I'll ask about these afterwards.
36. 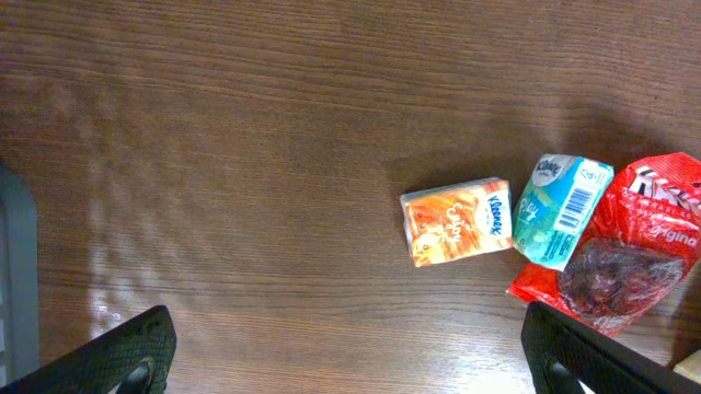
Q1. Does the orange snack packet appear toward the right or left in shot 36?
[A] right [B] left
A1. A

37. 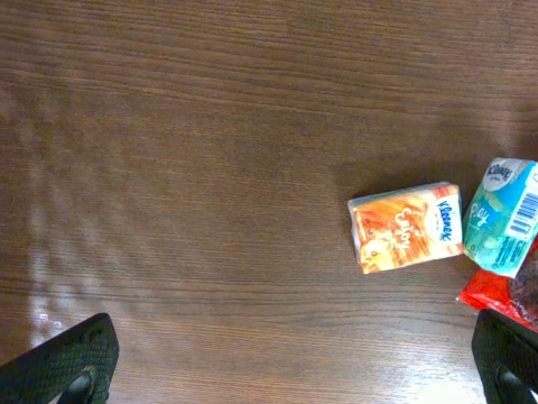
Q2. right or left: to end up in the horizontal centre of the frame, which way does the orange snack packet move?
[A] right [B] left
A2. B

